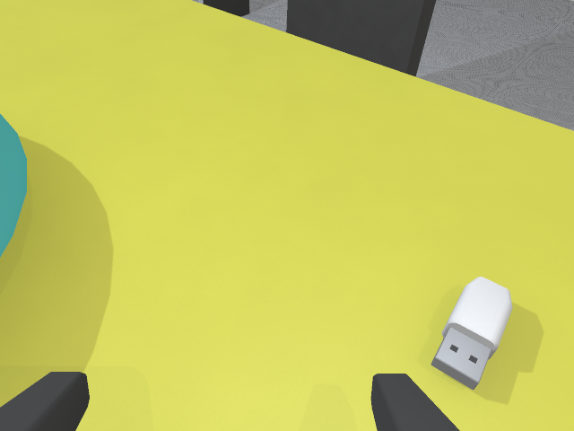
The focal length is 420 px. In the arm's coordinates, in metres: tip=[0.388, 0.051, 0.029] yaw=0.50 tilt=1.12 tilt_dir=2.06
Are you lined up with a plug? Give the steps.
Plug: at (473, 331)
Where the gripper would land if lowered vertically: (234, 426)
Offset right in the image ≈ 0.063 m
Offset up in the image ≈ 0.022 m
Image right, in the arm's axes = (cos(yaw), sin(yaw)) = (cos(0.50), sin(0.50)) = (0.878, 0.479)
Image up, in the arm's axes = (-sin(yaw), cos(yaw)) = (-0.479, 0.878)
Move = offset right * image right + offset up * image up = 0.063 * (0.878, 0.479) + 0.022 * (-0.479, 0.878) = (0.045, 0.049) m
Target = tip + move = (0.388, 0.051) + (0.045, 0.049) = (0.433, 0.100) m
Length of the move = sqrt(0.045^2 + 0.049^2) = 0.067 m
Lined up (within 0.02 m)? 0.067 >= 0.02, so no
